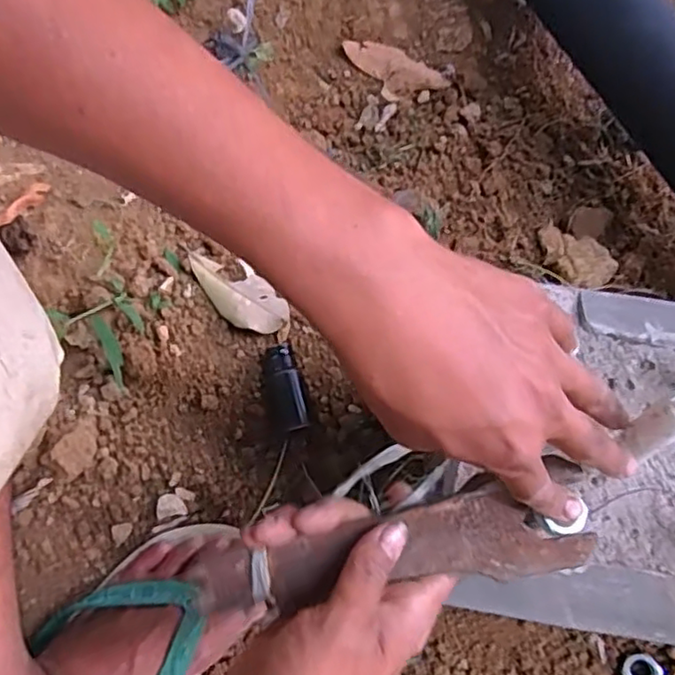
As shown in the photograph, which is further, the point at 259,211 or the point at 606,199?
the point at 606,199

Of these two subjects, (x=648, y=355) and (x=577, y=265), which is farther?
(x=577, y=265)

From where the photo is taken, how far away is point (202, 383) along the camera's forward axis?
550 mm

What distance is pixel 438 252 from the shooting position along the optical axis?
0.26 metres

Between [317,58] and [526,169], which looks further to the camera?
[317,58]

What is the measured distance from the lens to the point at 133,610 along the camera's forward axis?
1.499ft

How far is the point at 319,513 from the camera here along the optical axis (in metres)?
0.34

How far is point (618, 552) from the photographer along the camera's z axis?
1.258 ft

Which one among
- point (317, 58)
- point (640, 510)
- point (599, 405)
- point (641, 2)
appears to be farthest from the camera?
point (317, 58)

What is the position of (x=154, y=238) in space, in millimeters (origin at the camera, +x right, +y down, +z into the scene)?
(-169, -92, 602)

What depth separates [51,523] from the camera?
51.3 cm

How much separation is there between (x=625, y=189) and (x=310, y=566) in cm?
46.8

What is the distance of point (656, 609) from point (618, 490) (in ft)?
0.22

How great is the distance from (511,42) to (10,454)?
23.62 inches

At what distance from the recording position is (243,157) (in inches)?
9.26

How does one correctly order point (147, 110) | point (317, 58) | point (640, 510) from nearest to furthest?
point (147, 110)
point (640, 510)
point (317, 58)

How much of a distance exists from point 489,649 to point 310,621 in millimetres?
220

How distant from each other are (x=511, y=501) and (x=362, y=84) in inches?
19.10

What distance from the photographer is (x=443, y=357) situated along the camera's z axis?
9.76 inches

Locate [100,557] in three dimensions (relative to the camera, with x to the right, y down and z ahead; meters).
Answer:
(-0.187, 0.173, 0.512)

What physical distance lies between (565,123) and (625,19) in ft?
0.35

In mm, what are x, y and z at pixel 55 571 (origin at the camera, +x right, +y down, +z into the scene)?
(-220, 182, 505)

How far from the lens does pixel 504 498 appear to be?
342mm
